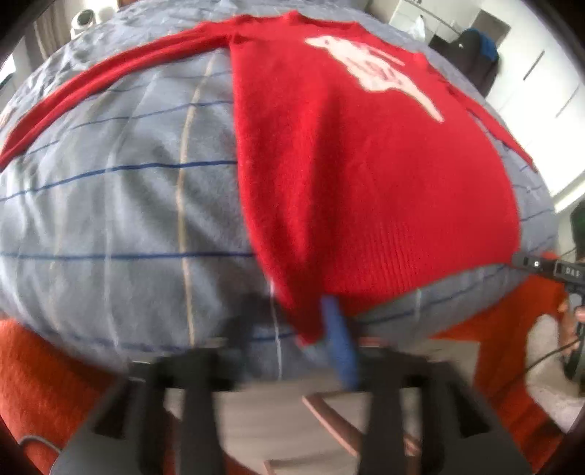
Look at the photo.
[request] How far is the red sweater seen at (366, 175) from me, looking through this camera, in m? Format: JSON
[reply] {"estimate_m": 0.127}
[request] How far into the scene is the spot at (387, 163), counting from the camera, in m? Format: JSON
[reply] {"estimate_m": 0.133}
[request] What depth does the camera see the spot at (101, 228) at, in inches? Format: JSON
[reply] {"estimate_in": 3.7}
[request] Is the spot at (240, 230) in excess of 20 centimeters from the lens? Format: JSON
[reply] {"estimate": false}
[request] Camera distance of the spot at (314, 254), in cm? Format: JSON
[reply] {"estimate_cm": 11.2}
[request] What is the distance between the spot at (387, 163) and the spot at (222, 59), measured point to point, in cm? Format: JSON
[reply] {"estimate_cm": 17.8}
